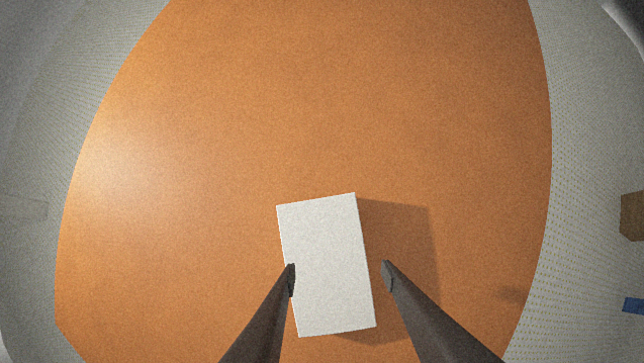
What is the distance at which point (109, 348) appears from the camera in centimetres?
20.3

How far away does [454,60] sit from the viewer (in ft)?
0.832

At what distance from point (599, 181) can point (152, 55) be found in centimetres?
214.1

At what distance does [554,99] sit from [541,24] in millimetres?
810

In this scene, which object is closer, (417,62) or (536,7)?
(417,62)

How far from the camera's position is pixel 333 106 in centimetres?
24.8

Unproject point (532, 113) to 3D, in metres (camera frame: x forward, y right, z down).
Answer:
(0.235, 0.284, -0.092)

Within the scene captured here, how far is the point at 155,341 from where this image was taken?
20.7 cm

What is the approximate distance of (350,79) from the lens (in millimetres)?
253

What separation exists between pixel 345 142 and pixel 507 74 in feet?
0.845

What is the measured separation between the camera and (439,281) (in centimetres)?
20.8

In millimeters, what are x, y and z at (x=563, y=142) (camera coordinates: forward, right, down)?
(904, 1393, -228)

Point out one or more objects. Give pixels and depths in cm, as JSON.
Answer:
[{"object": "box", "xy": [327, 265], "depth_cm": 18.9}]

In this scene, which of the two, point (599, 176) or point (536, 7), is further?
point (536, 7)

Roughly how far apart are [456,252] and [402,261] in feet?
0.191

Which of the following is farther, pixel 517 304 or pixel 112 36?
pixel 112 36

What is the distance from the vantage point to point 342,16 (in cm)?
27.4

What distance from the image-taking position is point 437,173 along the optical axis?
228 mm
